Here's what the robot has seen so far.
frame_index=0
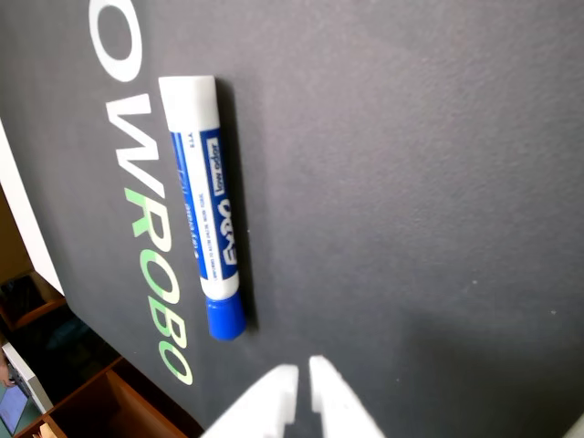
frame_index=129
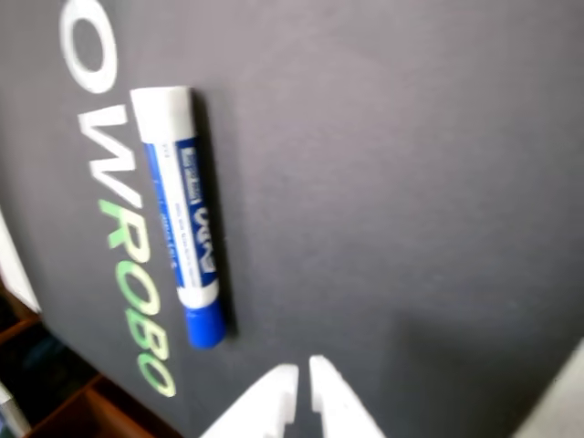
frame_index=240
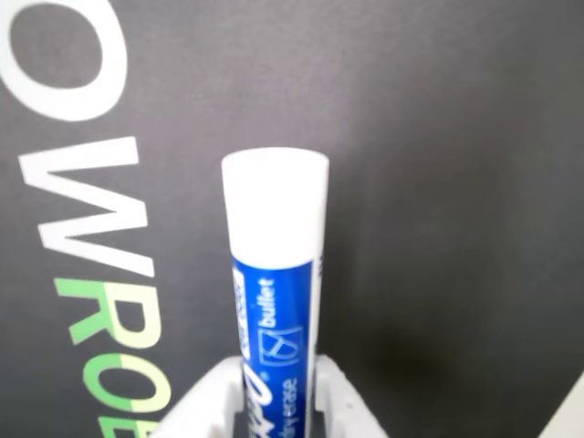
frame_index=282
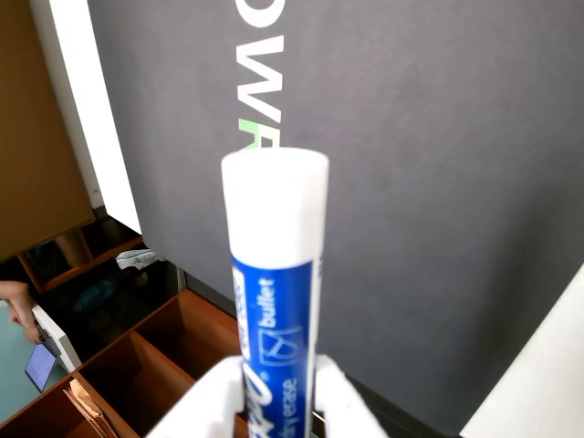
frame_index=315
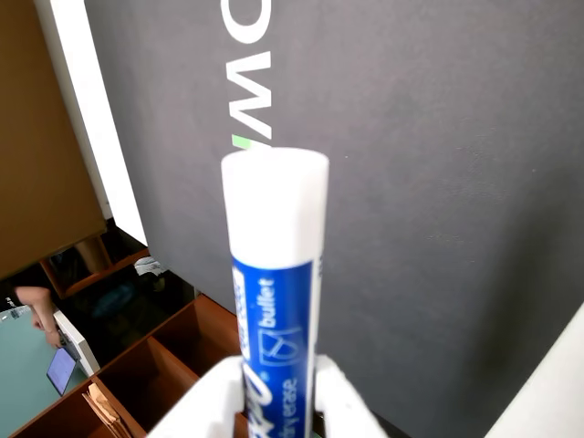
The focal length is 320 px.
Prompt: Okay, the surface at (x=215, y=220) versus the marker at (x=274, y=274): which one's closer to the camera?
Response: marker at (x=274, y=274)

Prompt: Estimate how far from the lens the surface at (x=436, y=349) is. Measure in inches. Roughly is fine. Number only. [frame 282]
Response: 10

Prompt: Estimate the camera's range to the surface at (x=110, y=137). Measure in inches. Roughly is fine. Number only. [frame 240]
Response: 5

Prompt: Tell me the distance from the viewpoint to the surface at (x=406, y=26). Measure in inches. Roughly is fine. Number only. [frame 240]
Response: 4

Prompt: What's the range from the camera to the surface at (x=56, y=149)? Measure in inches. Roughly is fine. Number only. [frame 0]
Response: 11

